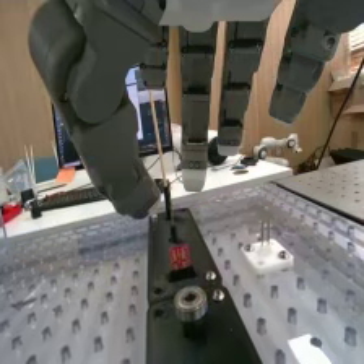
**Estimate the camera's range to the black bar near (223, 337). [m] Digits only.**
0.148

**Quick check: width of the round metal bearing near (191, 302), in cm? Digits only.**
2.3

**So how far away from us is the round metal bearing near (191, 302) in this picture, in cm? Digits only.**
15.4

